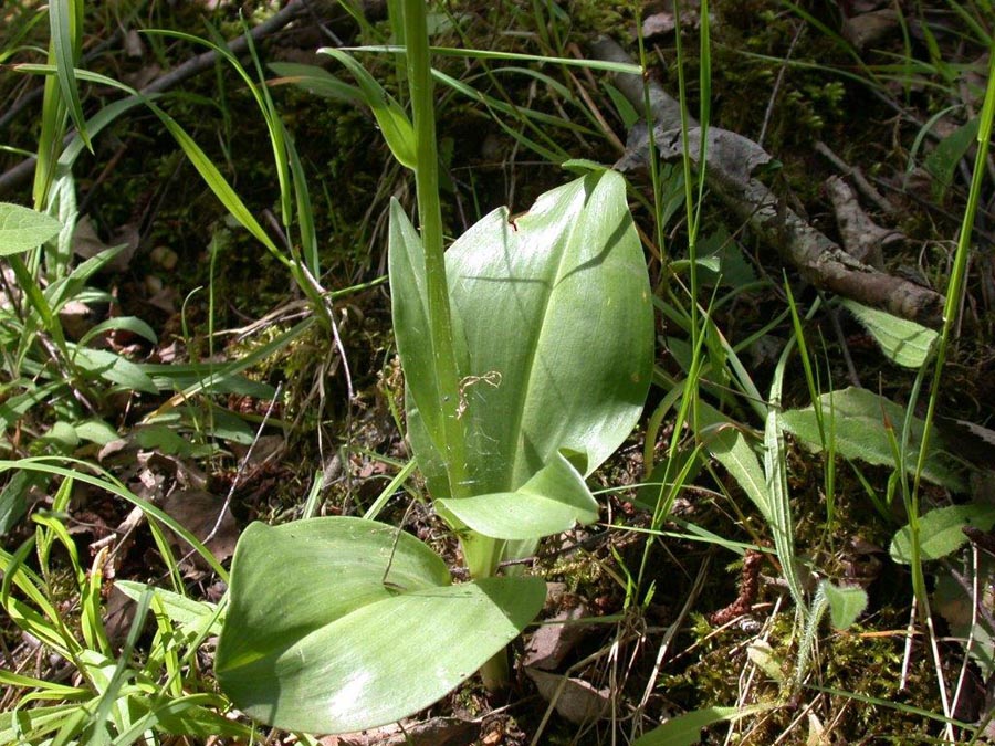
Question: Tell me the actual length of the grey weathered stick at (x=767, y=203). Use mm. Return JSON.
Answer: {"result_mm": 171}

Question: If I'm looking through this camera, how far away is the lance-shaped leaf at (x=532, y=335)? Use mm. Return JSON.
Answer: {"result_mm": 474}

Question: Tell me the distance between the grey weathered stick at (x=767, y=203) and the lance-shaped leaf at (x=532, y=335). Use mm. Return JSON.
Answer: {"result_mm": 122}

